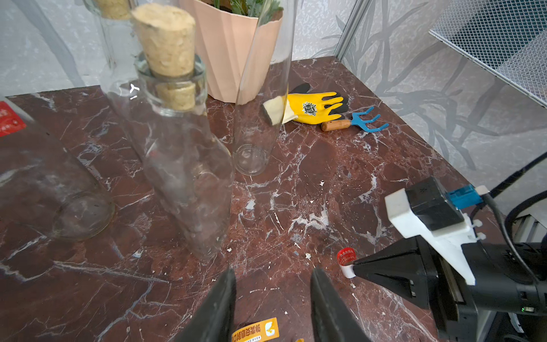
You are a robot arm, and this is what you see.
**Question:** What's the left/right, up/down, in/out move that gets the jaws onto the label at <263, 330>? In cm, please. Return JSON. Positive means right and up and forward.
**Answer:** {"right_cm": -1.2, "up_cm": -20.1, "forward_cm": 7.3}

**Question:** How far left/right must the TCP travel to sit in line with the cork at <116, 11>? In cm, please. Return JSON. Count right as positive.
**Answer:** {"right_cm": -9.9}

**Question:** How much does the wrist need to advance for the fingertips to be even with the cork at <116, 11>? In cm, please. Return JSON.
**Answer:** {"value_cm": 9.0}

